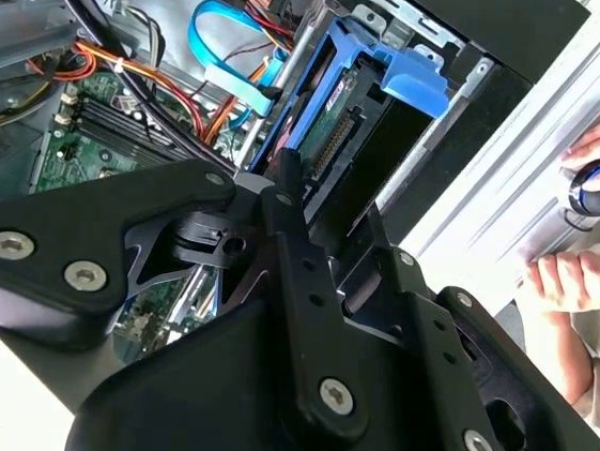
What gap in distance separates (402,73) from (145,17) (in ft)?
0.823

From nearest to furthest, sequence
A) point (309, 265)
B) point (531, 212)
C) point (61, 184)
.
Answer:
point (309, 265)
point (61, 184)
point (531, 212)

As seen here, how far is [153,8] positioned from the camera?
0.333 metres

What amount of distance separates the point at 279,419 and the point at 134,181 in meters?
0.060

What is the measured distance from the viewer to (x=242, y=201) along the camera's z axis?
0.389 feet

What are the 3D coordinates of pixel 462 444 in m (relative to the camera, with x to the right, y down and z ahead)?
(0.026, 0.035, 0.068)

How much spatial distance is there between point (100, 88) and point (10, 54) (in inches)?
4.35

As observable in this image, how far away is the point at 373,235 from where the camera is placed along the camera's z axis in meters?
0.134

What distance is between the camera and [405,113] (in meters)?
0.123

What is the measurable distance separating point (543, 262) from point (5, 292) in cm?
48.8

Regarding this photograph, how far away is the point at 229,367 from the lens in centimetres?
6.9

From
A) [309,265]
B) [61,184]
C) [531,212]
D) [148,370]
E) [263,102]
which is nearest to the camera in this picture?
[148,370]

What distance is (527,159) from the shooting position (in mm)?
409

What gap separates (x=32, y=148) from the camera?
14.75 inches

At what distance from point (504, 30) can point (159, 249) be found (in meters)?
0.176

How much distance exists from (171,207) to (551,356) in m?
0.615

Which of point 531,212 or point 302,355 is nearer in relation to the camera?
point 302,355

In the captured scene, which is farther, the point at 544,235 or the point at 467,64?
the point at 544,235

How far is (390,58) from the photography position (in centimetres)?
12.4

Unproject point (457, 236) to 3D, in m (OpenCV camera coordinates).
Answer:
(0.168, 0.011, 0.456)

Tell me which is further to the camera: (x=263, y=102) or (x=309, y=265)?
(x=263, y=102)

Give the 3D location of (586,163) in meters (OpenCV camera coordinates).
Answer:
(0.261, -0.057, 0.388)

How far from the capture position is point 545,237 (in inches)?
17.99
